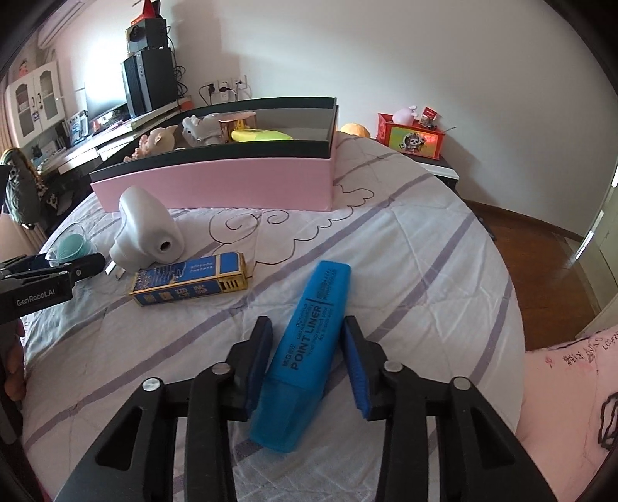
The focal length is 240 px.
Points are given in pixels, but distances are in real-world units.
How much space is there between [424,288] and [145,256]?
0.18 m

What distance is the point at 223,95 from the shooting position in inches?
40.89

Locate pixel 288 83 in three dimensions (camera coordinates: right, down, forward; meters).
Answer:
(-0.087, -0.960, 0.991)

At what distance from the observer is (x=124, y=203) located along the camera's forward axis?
0.427 feet

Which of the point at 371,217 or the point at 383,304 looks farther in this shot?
the point at 371,217

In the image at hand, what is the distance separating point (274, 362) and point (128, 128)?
45.70 inches

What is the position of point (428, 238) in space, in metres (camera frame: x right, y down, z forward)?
(0.092, -0.020, 0.161)

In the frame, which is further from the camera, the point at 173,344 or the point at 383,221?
the point at 383,221

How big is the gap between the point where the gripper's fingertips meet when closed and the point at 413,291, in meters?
0.07

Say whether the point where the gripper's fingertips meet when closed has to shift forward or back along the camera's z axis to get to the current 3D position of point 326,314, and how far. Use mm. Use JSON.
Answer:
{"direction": "back", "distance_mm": 18}

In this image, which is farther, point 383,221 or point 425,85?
point 425,85

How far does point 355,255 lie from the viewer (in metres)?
0.15

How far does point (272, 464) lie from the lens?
2.88 inches

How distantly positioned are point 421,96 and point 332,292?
4.534 feet

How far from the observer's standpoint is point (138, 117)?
761mm

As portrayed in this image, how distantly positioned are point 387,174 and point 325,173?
0.332ft

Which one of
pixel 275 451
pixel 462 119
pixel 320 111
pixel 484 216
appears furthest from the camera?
pixel 484 216

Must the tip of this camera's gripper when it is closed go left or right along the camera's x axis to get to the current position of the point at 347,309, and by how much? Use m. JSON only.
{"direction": "right", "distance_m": 0.022}

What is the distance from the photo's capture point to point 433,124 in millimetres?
1002

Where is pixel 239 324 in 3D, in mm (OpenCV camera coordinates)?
(-35, 32, 122)

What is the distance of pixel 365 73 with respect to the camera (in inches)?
35.62

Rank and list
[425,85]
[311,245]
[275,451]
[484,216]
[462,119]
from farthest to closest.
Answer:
[484,216] > [462,119] > [425,85] > [311,245] > [275,451]

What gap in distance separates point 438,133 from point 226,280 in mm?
1241

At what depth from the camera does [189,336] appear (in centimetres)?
11.7

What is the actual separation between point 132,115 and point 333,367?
141.3cm

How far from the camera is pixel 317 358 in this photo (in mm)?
96

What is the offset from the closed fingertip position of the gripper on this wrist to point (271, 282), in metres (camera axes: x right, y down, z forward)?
(-0.021, -0.026, 0.011)
